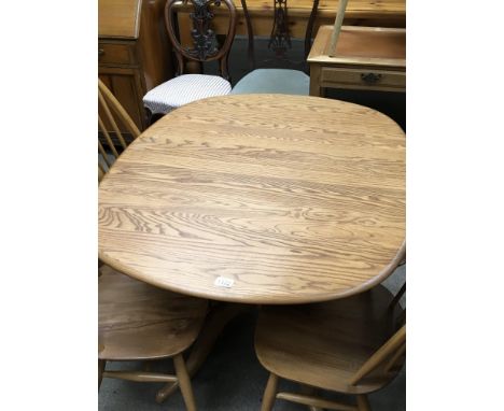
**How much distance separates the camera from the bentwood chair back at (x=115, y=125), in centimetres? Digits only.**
259.0

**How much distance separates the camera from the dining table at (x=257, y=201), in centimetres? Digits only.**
210.8

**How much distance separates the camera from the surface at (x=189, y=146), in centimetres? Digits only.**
237.4

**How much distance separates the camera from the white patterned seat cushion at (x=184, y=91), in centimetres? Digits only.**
348.8

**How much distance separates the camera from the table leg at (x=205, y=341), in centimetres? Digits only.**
258.4

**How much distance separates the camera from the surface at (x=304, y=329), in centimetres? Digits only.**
216.1

